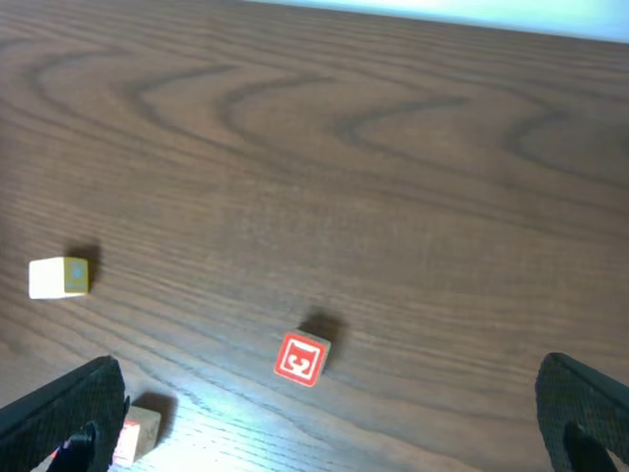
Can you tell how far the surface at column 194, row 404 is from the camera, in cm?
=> 34
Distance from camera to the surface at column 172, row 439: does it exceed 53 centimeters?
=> no
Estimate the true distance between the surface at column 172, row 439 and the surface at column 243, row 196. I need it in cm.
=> 20
